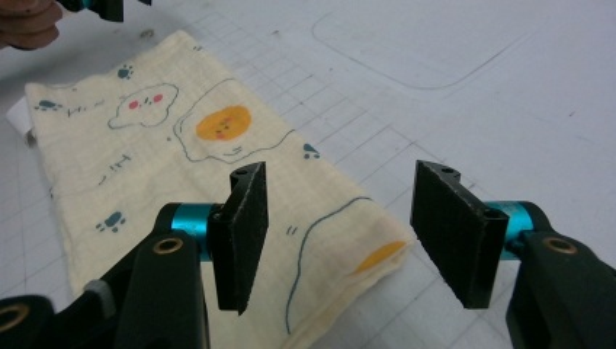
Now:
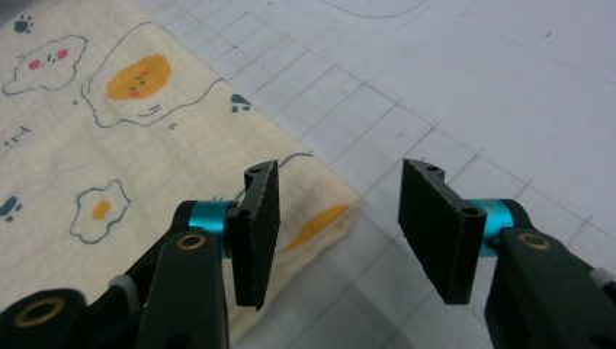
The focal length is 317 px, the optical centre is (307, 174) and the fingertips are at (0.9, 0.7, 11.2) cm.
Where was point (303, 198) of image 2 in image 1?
[367, 234]
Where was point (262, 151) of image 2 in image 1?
[330, 193]
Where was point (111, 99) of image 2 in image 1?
[200, 139]
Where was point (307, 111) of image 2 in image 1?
[364, 162]
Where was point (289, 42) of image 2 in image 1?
[348, 103]
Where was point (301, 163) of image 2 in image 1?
[363, 205]
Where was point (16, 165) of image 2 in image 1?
[120, 186]
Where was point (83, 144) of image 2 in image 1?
[175, 174]
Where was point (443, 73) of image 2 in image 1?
[481, 139]
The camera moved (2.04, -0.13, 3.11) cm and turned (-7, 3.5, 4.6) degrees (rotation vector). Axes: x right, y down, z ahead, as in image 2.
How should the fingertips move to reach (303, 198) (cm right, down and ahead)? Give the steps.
In image 1: (367, 234)
Lens distortion: small
Without the rotation = (367, 234) rotated by (7, -3.5, -4.6) degrees = (349, 190)
Shift in x = 349 - 303 = 46 px
Pixels from centre = 349 - 307 = 42 px
Depth = (focal length * move right - pixels from centre * move ahead) / shift = (317 * 2.04 - 42 * 3.11) / 46 = (646.68 - 130.62) / 46 = 516.06 / 46 = 11.2 cm
Right of the camera = (x - centre x) * depth / focal length = (303 - 307) * 11.2 / 317 = -0.1 cm
Down from the camera = (y - centre y) * depth / focal length = (198 - 174) * 11.2 / 317 = 0.8 cm
Offset = (right, down, depth) - fingertips = (-0.1, 0.8, 11.2) - (0.9, 0.7, 11.2) = (-1.0, 0.1, 0.0) cm
If I closed now, would that point be between the fingertips? yes
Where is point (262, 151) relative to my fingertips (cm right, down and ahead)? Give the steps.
In image 1: (330, 193)
Lens distortion: small
Without the rotation = (330, 193) rotated by (7, -3.5, -4.6) degrees = (310, 153)
Shift in x = 310 - 262 = 48 px
Pixels from centre = 310 - 307 = 3 px
Depth = (focal length * move right - pixels from centre * move ahead) / shift = (317 * 2.04 - 3 * 3.11) / 48 = (646.68 - 9.33) / 48 = 637.35 / 48 = 13.3 cm
Right of the camera = (x - centre x) * depth / focal length = (262 - 307) * 13.3 / 317 = -1.9 cm
Down from the camera = (y - centre y) * depth / focal length = (151 - 174) * 13.3 / 317 = -1.0 cm
Offset = (right, down, depth) - fingertips = (-1.9, -1.0, 13.3) - (0.9, 0.7, 11.2) = (-2.8, -1.7, 2.1) cm
If I closed now, would that point be between the fingertips? no
